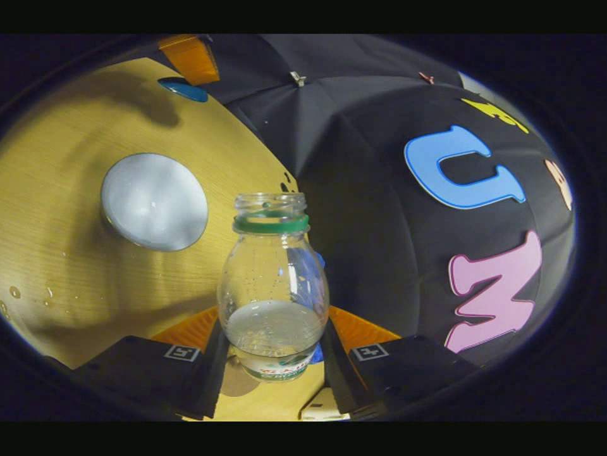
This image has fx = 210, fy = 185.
Estimate how far from the lens the spot at (x=374, y=194) is. Answer in meters. Number only.
=> 0.521
Not the pixel distance, the real one: how far is the spot at (x=200, y=367) from the spot at (x=415, y=323), in meters? Number only.
=> 0.503
Calculate the distance from the spot at (x=426, y=176) to the spot at (x=374, y=194). Answer in meters. Number only.
=> 0.163
Tell me if the spot at (x=439, y=261) is beyond 0.9m from the camera. Return a boolean.
=> False
Find the distance between the spot at (x=426, y=176) and the camera. Answer in meters. Number only.
=> 0.443
